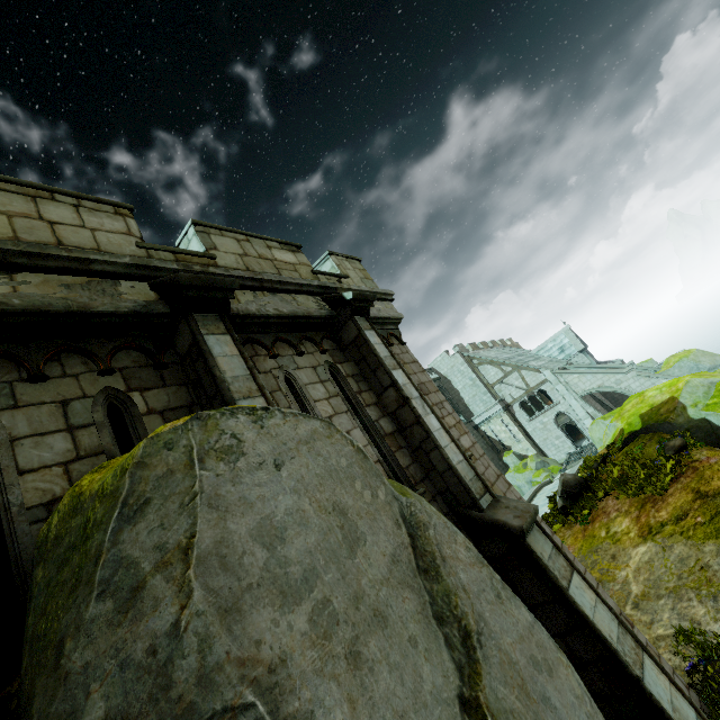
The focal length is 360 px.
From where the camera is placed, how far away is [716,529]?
8.42 metres

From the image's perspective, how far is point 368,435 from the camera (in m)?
5.79

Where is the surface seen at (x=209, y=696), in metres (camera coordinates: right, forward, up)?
(-0.60, 1.43, -1.34)

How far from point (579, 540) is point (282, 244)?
44.4ft

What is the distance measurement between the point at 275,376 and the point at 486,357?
33.1 metres

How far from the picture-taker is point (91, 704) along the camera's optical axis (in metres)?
1.44

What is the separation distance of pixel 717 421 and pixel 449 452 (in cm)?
1135

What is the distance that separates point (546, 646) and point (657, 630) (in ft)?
27.6

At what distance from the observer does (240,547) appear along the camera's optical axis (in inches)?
69.9

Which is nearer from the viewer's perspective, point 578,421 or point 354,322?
point 354,322

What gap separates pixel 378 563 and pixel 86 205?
5.45m

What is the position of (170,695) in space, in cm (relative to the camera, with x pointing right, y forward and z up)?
(-75, 143, -133)

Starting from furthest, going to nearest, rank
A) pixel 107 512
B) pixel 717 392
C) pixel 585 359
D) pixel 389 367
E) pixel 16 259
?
pixel 585 359 > pixel 717 392 > pixel 389 367 > pixel 16 259 > pixel 107 512

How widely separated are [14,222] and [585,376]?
3518 centimetres

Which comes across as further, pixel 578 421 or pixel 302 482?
pixel 578 421

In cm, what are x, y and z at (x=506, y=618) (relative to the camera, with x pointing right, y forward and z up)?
(101, 248, -178)

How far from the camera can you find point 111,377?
12.1 feet

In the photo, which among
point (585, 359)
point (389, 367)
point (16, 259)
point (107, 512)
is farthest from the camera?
point (585, 359)

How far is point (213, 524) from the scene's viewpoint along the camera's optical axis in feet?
5.84

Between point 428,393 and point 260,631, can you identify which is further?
point 428,393

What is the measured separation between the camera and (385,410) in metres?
6.25

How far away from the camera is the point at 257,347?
17.3 feet

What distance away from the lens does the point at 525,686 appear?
2176 millimetres
